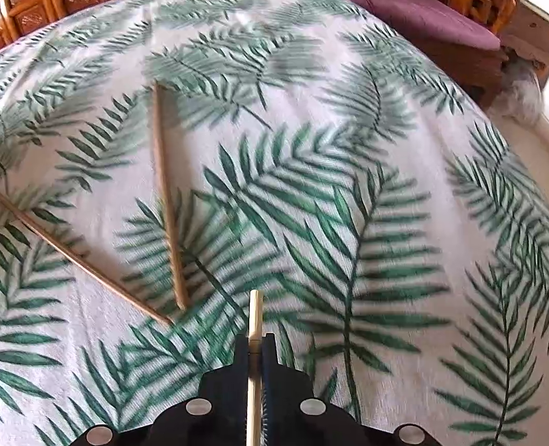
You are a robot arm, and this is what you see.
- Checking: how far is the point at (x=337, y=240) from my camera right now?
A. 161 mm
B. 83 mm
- A.
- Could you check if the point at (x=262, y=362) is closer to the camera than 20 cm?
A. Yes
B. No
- A.
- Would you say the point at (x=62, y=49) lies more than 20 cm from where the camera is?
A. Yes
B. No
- A.
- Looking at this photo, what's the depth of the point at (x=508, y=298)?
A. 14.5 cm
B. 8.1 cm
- A.
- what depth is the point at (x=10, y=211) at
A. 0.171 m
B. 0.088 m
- A.
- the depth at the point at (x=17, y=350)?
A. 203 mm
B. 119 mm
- B.
